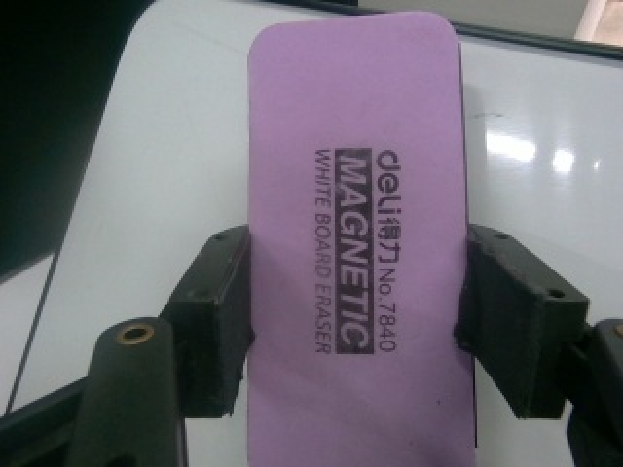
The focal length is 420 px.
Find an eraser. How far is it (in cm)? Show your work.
Location: (361, 376)
Endpoints: (252, 240), (464, 240)
Apparent size = 464 - 252 = 212 px
Physical size: about 4.7 cm
Depth = focal length * physical size / apparent size = 420 * 4.7 / 212 = 9.3 cm
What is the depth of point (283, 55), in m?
0.098
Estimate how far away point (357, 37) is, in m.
0.095
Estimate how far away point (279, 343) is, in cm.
9.5
